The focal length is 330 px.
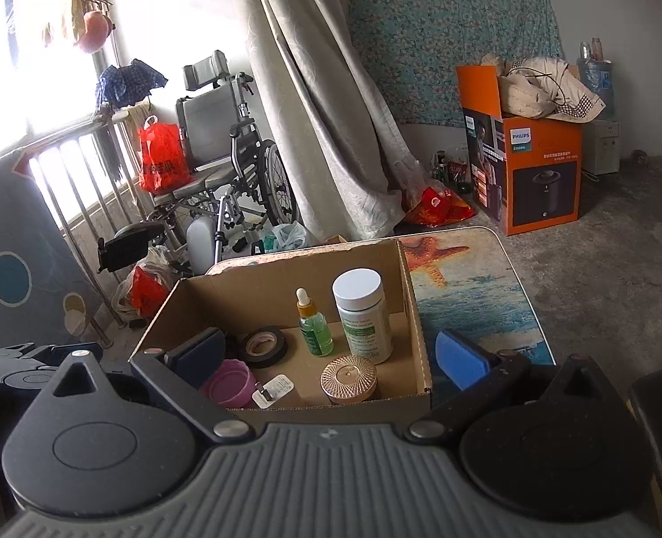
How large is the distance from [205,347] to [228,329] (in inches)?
16.50

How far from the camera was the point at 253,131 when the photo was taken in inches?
63.02

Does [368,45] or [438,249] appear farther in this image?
[368,45]

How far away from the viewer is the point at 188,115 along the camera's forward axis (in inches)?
66.19

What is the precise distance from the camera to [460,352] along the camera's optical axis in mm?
100

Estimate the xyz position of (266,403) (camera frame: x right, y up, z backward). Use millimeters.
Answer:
(-67, -141, -326)

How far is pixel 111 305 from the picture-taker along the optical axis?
4.846ft

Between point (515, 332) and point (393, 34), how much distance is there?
68.28 inches

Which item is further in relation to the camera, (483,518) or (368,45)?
(368,45)

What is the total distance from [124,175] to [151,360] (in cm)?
208.5

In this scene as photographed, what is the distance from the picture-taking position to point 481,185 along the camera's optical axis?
148.2 cm

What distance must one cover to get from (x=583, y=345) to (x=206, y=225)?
4.569 feet

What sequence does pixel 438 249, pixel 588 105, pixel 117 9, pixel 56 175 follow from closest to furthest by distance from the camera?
pixel 438 249 → pixel 588 105 → pixel 56 175 → pixel 117 9

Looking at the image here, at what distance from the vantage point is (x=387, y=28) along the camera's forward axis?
1443mm

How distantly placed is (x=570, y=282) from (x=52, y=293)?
2121 millimetres

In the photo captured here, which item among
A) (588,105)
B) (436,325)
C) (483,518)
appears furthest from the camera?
(588,105)

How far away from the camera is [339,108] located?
1.212 m

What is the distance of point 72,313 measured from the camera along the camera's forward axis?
3.885ft

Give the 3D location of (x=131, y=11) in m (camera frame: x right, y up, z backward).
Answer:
(-1.362, 1.728, -1.429)

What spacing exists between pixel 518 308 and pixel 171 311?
47.9 cm

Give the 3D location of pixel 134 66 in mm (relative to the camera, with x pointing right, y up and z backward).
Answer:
(-964, 975, -1194)

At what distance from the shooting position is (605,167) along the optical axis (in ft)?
4.788
